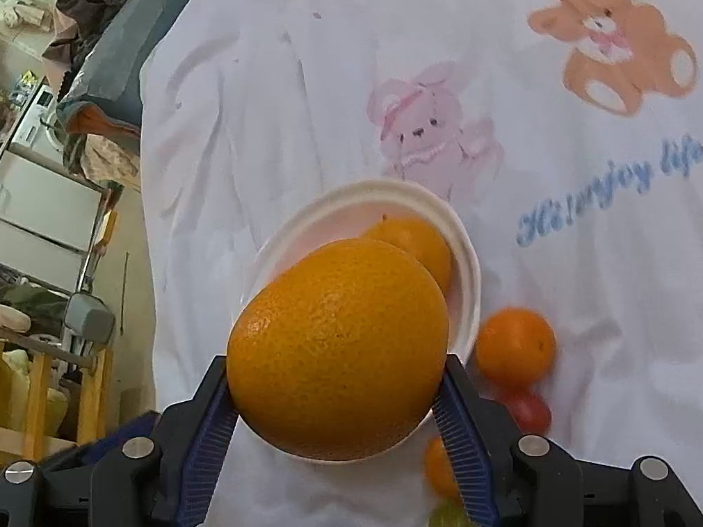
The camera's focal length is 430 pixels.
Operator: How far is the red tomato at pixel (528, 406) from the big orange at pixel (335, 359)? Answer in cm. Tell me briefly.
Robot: Somewhere around 14.0 cm.
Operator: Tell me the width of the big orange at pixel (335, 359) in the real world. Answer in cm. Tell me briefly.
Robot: About 6.1 cm, judging by the image.
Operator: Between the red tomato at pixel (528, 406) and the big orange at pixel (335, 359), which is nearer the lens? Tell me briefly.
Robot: Should be the big orange.
